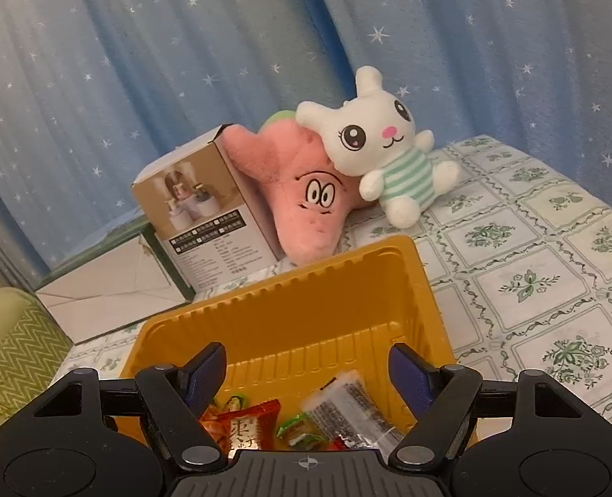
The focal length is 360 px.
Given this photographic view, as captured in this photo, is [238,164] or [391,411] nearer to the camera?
[391,411]

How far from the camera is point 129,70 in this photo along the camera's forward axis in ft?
2.316

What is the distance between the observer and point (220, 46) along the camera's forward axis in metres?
0.612

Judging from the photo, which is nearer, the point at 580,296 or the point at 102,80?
the point at 580,296

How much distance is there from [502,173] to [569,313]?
258 millimetres

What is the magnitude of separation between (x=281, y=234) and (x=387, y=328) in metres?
0.195

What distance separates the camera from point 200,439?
0.061 meters

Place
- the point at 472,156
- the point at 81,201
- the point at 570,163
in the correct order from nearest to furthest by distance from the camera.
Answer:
the point at 472,156 → the point at 570,163 → the point at 81,201

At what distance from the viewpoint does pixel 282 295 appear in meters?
0.307

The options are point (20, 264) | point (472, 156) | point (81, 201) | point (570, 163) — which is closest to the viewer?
point (472, 156)

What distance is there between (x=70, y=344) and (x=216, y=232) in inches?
38.43

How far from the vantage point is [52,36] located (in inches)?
24.29

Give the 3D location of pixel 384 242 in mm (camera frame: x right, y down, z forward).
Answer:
(61, -5, 284)

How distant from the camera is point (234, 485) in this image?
4.8 centimetres

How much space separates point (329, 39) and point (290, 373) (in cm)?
50.9

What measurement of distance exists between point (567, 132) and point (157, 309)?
0.802 metres

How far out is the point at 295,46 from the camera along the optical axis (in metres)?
0.527

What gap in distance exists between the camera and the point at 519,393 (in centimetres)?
7.2

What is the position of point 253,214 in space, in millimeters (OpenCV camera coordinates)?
(-66, -43, 462)

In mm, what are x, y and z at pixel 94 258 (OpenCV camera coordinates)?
(-304, 11, 466)

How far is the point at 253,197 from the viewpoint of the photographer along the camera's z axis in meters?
0.472

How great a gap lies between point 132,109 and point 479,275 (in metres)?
0.783
